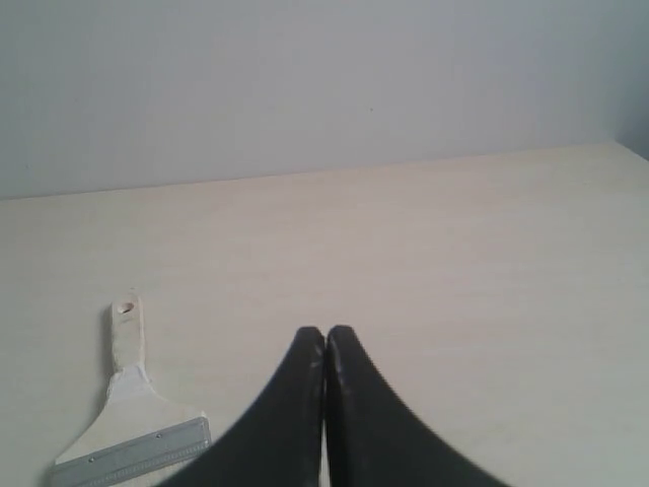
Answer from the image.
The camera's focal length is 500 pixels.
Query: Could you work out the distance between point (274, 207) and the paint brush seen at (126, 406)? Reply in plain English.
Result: roughly 29.9 centimetres
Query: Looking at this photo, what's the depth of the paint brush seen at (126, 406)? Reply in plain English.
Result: Close to 34.9 centimetres.
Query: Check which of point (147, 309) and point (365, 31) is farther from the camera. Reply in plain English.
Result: Point (365, 31) is farther.
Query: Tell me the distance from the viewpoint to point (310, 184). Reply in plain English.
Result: Roughly 64.7 centimetres from the viewpoint.
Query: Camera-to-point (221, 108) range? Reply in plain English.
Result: Close to 63.3 centimetres.
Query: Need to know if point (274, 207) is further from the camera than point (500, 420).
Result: yep
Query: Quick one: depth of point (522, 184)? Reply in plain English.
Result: 61.7 centimetres.
